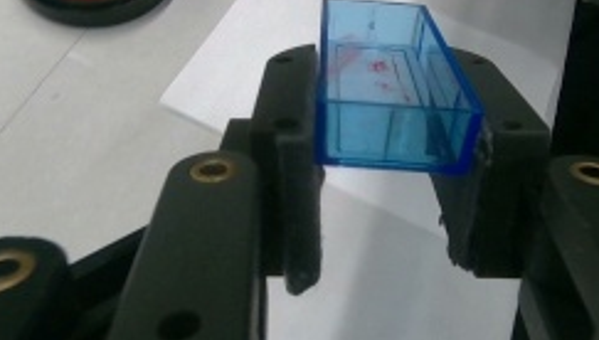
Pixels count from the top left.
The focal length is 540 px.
Input: please estimate depth for pixel 395,250
[A] 8 in
[B] 1 in
[C] 4 in
[D] 2 in
Output: [A]
Input: Is pixel 218,117 at less than 14 in from the camera?
[A] Yes
[B] No
Output: [A]
Input: How far is pixel 107,72 from where the picture was taken?
[A] 14 in
[B] 9 in
[C] 21 in
Output: [B]
Input: What distance is pixel 272,186 from the camera at?
[A] 3 in
[B] 2 in
[C] 5 in
Output: [A]
Input: Which is the far one, pixel 541,60 or pixel 469,104?
[A] pixel 541,60
[B] pixel 469,104
Output: [A]
Input: How distant is pixel 228,166 from pixel 395,250?
[A] 1 in
[B] 5 in
[C] 3 in
[D] 2 in
Output: [B]
Input: Give me the depth of pixel 228,166.
[A] 6 in
[B] 3 in
[C] 1 in
[D] 2 in
Output: [B]
Input: Pixel 469,104 is how far from pixel 218,117? Roughly is fine.
Output: 6 in.
